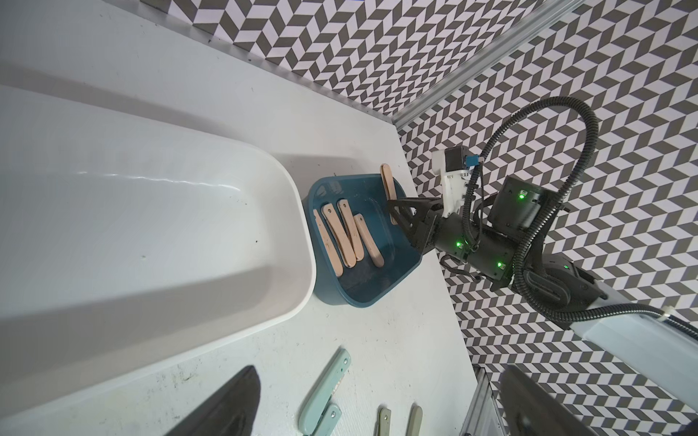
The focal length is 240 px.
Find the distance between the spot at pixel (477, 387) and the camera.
The spot at pixel (477, 387) sits about 65.5 cm away.
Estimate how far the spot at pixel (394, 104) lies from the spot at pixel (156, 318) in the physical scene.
Just about 66.7 cm.
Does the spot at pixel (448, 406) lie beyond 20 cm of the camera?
yep
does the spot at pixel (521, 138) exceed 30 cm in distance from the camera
yep
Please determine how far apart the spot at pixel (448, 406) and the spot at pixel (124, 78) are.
Best guess: 69.2 cm.
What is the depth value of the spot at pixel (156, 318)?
20.7 cm, roughly.
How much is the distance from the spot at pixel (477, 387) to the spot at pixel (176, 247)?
~73.1 cm
